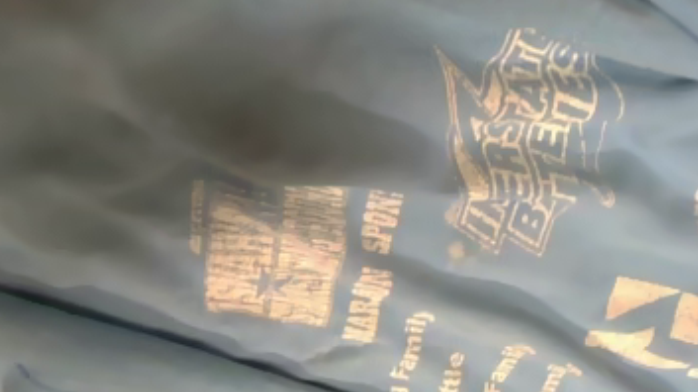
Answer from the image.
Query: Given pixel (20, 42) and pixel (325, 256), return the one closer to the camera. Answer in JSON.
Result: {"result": "pixel (20, 42)"}
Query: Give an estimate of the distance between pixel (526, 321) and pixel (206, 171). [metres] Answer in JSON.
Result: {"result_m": 0.138}
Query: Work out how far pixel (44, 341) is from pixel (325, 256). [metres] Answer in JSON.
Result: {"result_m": 0.111}
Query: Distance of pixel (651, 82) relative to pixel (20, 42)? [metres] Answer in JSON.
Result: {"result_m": 0.199}
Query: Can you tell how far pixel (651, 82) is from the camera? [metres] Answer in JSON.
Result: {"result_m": 0.225}
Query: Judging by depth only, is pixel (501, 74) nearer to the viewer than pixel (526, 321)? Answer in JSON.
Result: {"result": true}
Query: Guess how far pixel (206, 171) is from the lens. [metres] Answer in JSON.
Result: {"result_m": 0.214}
